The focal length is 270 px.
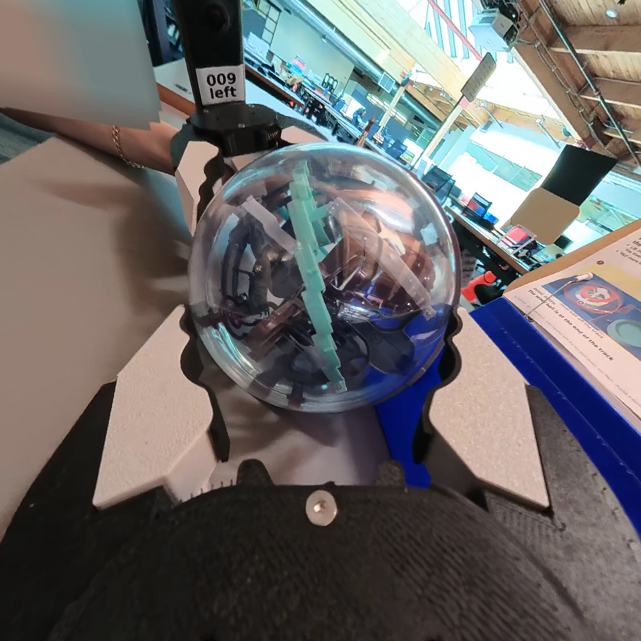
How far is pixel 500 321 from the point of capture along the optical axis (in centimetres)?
35.0

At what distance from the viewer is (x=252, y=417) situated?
0.582 feet

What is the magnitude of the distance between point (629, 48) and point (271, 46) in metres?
5.356

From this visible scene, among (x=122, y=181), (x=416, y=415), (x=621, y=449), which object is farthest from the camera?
(x=122, y=181)

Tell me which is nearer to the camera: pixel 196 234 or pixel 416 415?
pixel 196 234

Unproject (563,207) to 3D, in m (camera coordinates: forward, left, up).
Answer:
(1.517, -1.368, 0.637)

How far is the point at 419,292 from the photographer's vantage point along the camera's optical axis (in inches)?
4.80

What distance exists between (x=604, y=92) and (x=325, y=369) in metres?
7.702

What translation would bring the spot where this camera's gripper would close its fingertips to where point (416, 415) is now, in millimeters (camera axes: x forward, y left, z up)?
(44, -70, -84)

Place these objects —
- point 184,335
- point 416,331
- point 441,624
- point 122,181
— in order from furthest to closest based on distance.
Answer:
point 122,181 > point 416,331 > point 184,335 > point 441,624

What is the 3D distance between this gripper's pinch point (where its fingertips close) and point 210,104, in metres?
0.219

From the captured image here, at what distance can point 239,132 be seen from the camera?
22.1 cm

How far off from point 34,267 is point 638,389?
0.504m

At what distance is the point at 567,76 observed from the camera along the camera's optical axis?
4753 millimetres

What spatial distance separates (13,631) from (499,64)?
760.0 centimetres

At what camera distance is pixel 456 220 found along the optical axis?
214.4cm

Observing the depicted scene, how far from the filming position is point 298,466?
0.170 meters

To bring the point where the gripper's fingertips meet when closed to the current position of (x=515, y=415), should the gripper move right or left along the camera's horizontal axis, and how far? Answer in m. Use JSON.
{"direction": "right", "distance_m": 0.052}

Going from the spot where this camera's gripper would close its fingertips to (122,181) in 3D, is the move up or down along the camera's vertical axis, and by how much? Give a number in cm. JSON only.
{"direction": "up", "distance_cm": 13.1}

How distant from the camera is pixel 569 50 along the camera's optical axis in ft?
13.145

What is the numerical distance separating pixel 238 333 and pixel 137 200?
0.243 meters

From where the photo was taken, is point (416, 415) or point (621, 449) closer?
point (416, 415)

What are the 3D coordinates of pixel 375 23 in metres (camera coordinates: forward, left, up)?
(4.992, -1.026, 5.519)

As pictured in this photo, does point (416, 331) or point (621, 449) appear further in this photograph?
point (621, 449)

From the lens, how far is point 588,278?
336 millimetres

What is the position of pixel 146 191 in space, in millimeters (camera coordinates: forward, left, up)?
(291, 189, 139)
